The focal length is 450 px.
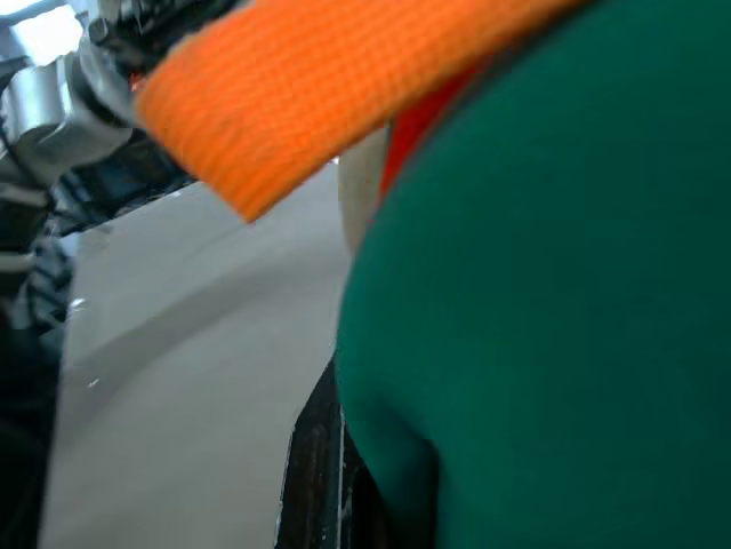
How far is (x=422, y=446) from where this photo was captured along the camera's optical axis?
0.06 meters

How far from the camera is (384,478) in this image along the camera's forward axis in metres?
0.06

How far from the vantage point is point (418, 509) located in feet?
0.20

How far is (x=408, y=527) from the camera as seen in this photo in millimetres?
62

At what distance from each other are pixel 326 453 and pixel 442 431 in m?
0.02

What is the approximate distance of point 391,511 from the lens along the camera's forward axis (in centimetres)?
6.2

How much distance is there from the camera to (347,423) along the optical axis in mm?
63

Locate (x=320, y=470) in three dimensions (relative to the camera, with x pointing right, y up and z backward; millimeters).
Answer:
(-5, -27, -64)

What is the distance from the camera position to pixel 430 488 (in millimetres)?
63

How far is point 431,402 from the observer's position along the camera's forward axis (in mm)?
57

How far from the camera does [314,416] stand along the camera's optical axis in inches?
2.83

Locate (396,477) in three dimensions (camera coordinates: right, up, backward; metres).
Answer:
(0.005, -0.027, -0.062)

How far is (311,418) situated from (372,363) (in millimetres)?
23

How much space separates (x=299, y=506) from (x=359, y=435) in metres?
0.01

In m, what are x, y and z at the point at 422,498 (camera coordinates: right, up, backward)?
(0.009, -0.030, -0.062)
